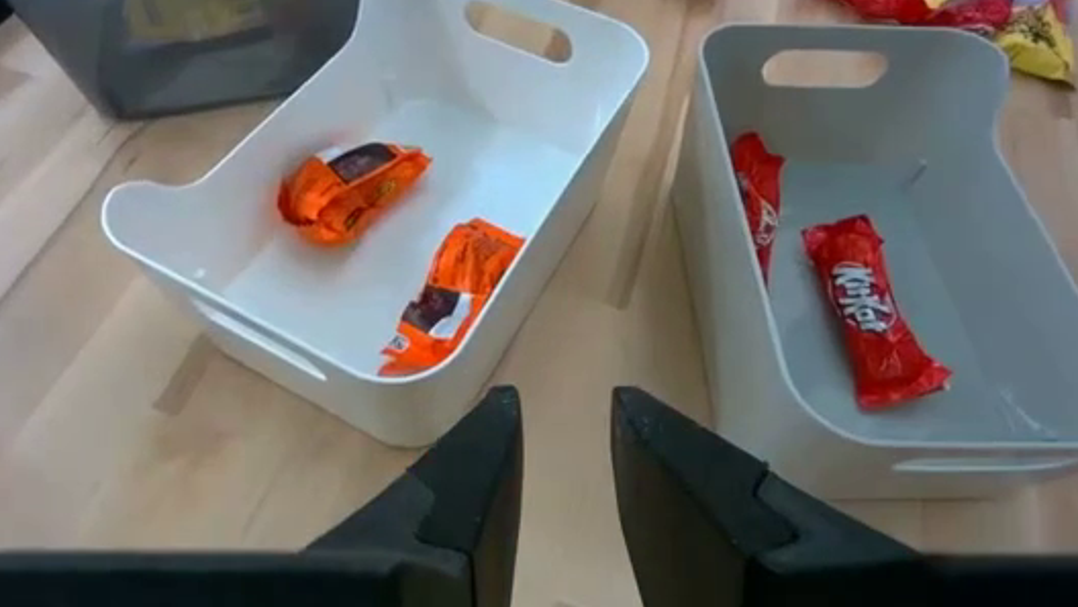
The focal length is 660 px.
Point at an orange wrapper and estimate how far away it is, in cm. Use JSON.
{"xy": [335, 193], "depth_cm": 29.0}
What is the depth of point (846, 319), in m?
0.284
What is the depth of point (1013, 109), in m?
0.389
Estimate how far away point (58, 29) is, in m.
0.301
